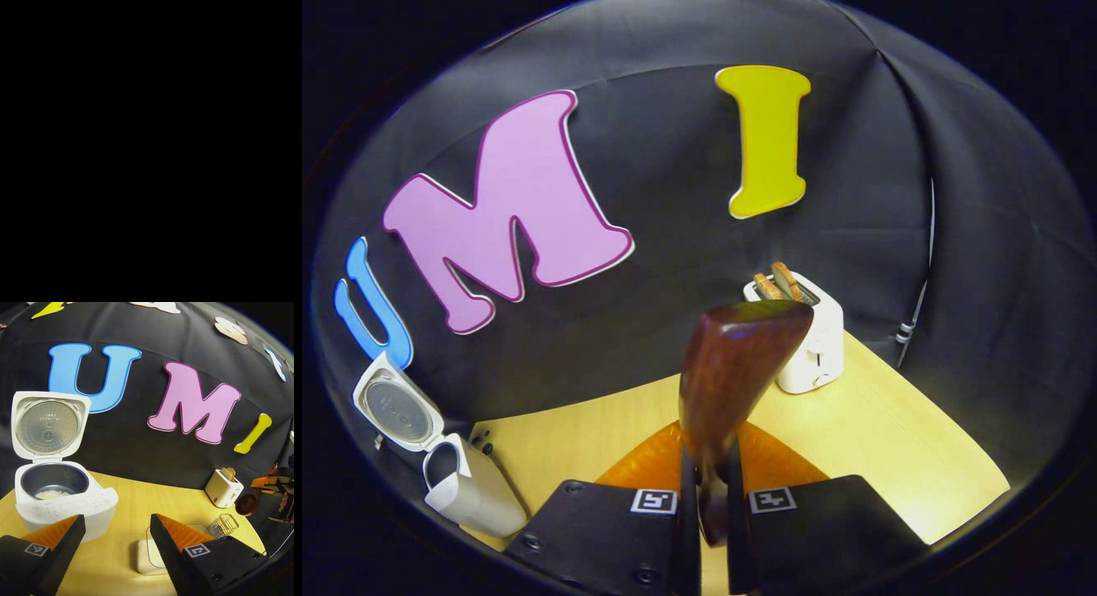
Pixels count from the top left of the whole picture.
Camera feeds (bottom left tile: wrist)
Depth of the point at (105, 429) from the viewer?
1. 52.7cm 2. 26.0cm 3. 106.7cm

1

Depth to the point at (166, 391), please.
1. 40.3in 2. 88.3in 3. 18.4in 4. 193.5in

3

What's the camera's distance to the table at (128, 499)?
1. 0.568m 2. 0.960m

1

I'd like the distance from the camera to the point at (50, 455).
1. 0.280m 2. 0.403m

2

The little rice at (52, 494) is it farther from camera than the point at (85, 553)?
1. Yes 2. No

1

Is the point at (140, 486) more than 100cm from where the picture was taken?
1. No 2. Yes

1

